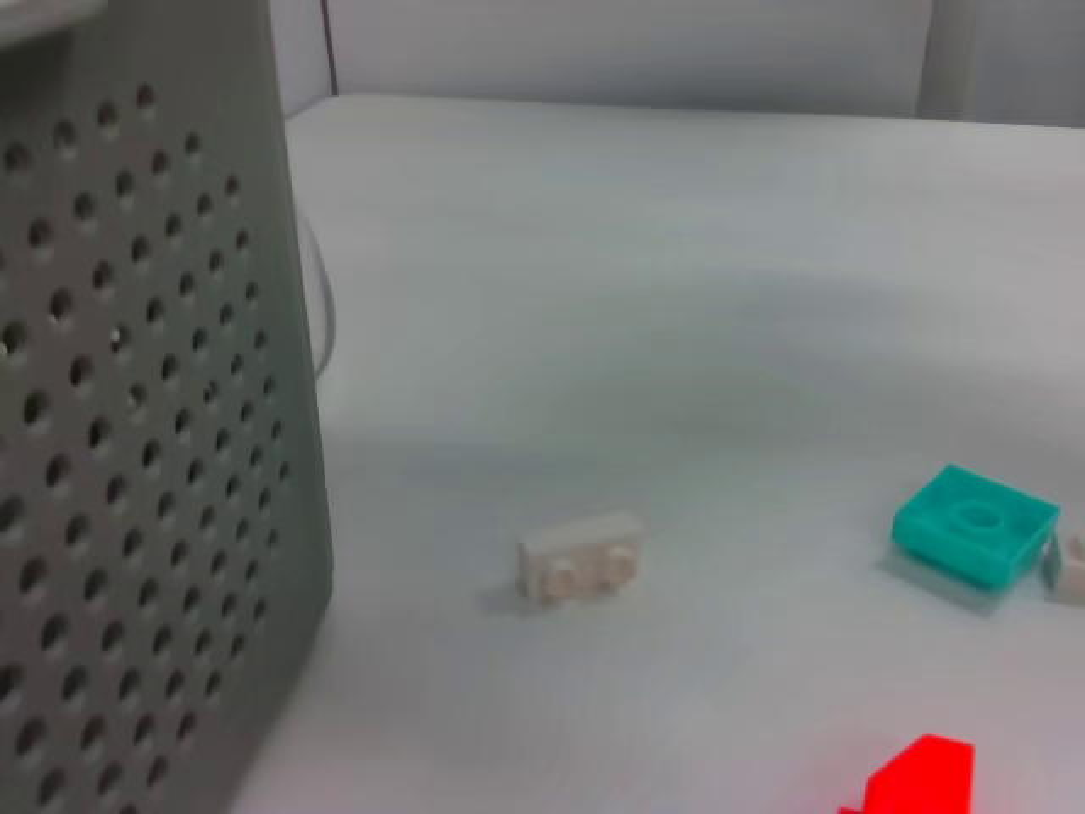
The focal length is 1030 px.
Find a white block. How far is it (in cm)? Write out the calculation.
Location: (582, 558)
Endpoints: (519, 571), (642, 546)
Size in pixels = √((642 - 519)² + (571 - 546)²) = 126 px
True size ≈ 3.3 cm
Distance from the camera = focal length × true size / size in pixels = 1030 × 3.3 / 126 = 27.0 cm
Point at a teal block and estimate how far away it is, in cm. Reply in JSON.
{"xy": [973, 526], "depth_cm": 27.3}
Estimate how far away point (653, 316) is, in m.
0.410
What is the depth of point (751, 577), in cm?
27.4
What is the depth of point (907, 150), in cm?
57.9
